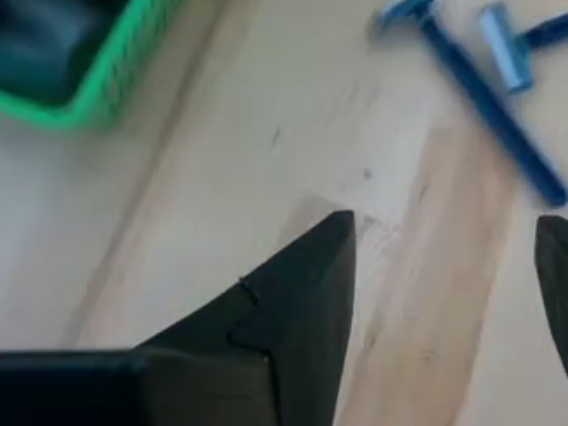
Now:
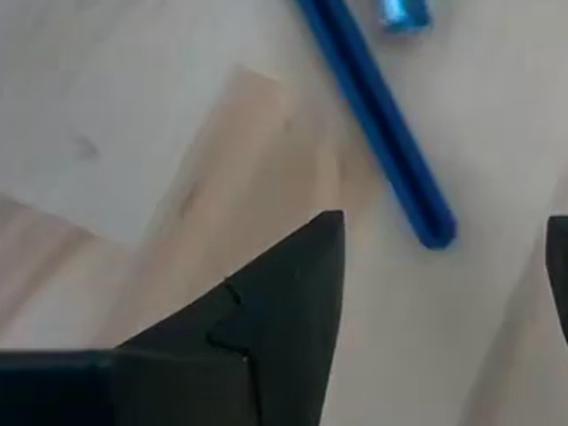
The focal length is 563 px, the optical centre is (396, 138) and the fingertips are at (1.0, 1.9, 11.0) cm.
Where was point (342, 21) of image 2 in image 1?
[488, 89]
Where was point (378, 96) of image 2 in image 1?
[512, 124]
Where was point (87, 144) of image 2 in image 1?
[364, 171]
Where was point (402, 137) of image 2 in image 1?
[530, 144]
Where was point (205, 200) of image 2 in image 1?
[430, 194]
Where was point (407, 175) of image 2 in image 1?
[538, 164]
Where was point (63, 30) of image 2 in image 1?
[343, 115]
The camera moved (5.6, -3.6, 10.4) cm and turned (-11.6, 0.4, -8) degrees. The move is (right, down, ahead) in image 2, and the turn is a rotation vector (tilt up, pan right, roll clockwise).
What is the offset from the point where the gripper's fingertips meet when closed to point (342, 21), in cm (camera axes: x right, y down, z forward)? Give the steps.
In image 1: (488, 89)
Lens distortion: small
Corrected for the turn = (488, 89) rotated by (11.6, -0.4, 8) degrees = (502, -15)
Shift in x = 502 − 342 = 160 px
Pixels from centre = 502 − 396 = 106 px
Depth = (focal length × move right − pixels from centre × move ahead) / shift = (563 × 5.6 − 106 × 10.4) / 160 = (3152.8 − 1102.4) / 160 = 2050.4 / 160 = 12.8 cm
Right of the camera = (x − centre x) × depth / focal length = (342 − 396) × 12.8 / 563 = -1.2 cm
Down from the camera = (y − centre y) × depth / focal length = (21 − 138) × 12.8 / 563 = -2.7 cm
Offset = (right, down, depth) − fingertips = (-1.2, -2.7, 12.8) − (1.0, 1.9, 11.0) = (-2.2, -4.6, 1.8) cm
Between the fingers? no
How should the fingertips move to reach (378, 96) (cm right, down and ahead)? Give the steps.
In image 1: (512, 124)
Lens distortion: small
Corrected for the turn = (512, 124) rotated by (11.6, -0.4, 8) degrees = (519, 25)
Shift in x = 519 − 378 = 141 px
Pixels from centre = 519 − 396 = 123 px
Depth = (focal length × move right − pixels from centre × move ahead) / shift = (563 × 5.6 − 123 × 10.4) / 141 = (3152.8 − 1279.2) / 141 = 1873.6 / 141 = 13.3 cm
Right of the camera = (x − centre x) × depth / focal length = (378 − 396) × 13.3 / 563 = -0.4 cm
Down from the camera = (y − centre y) × depth / focal length = (96 − 138) × 13.3 / 563 = -1.0 cm
Offset = (right, down, depth) − fingertips = (-0.4, -1.0, 13.3) − (1.0, 1.9, 11.0) = (-1.4, -2.9, 2.3) cm
Between the fingers? no
